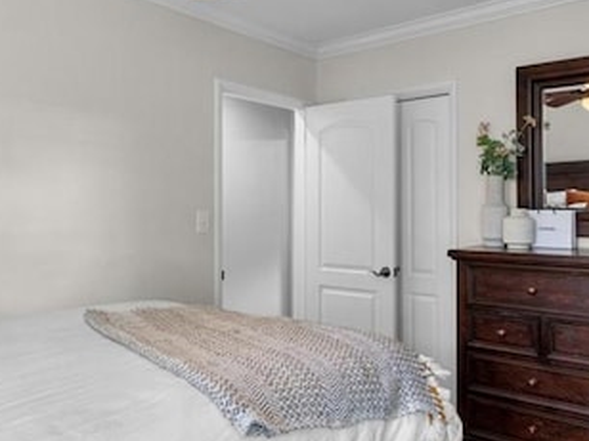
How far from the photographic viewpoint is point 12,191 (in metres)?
2.59

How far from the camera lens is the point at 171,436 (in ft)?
3.86

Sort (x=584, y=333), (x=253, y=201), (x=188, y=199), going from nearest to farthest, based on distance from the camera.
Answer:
(x=584, y=333), (x=188, y=199), (x=253, y=201)

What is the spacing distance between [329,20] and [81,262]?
6.47 ft

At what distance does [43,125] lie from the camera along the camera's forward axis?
268cm

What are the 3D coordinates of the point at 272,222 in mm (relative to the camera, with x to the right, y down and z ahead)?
(-135, 12, 4181)

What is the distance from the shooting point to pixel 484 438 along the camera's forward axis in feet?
8.44

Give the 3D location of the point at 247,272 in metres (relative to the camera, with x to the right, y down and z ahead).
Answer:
(-0.33, 0.40, 4.33)

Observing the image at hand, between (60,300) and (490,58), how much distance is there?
2581 mm

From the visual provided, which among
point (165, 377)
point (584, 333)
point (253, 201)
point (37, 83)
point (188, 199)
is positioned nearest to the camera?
point (165, 377)

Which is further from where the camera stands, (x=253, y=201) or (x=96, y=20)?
(x=253, y=201)

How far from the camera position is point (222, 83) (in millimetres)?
3389

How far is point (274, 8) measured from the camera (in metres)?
3.24

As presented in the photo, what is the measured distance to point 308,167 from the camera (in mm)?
3813

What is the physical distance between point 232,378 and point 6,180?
170 cm

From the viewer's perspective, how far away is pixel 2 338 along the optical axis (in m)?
1.93

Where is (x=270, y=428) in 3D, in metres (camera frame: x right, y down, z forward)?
(-0.04, 0.47, 1.26)

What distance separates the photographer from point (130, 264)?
2985 mm

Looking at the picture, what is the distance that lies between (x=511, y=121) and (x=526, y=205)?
0.49 meters

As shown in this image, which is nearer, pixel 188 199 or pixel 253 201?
pixel 188 199

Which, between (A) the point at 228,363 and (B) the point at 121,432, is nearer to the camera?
(B) the point at 121,432

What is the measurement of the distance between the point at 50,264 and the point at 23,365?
121 cm

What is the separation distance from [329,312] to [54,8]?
7.55 feet
